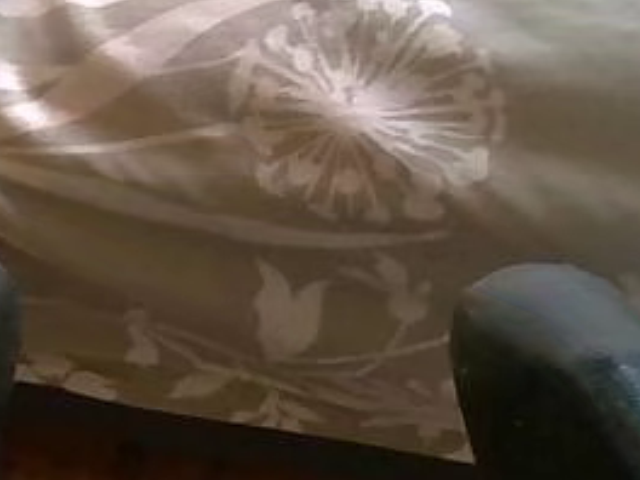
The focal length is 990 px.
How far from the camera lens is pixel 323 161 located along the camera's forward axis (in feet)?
1.068

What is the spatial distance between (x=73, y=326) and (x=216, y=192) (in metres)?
0.125

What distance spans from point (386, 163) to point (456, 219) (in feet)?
0.093

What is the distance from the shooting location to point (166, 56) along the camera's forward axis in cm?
33.3

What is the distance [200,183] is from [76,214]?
5.3cm

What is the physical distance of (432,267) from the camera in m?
0.345

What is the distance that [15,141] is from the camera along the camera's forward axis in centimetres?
34.9

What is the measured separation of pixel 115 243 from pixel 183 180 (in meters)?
0.044

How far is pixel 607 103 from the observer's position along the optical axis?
0.305 metres

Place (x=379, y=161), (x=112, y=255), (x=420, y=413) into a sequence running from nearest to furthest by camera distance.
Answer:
(x=379, y=161), (x=112, y=255), (x=420, y=413)

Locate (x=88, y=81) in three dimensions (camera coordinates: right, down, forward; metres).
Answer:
(-0.083, -0.057, 0.341)

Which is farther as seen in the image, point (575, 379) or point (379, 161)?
point (379, 161)

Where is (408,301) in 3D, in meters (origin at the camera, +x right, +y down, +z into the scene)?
(0.030, 0.022, 0.364)

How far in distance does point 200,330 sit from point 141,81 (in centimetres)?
11.5

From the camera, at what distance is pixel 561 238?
320 millimetres

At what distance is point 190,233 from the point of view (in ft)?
1.163

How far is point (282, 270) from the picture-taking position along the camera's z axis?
14.27 inches

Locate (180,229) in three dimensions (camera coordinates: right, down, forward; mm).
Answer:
(-52, -4, 354)

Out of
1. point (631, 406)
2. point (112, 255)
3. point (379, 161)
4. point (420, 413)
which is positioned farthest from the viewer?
point (420, 413)

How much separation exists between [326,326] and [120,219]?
90 mm

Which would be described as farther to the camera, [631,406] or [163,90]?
[163,90]

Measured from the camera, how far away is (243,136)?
330 mm
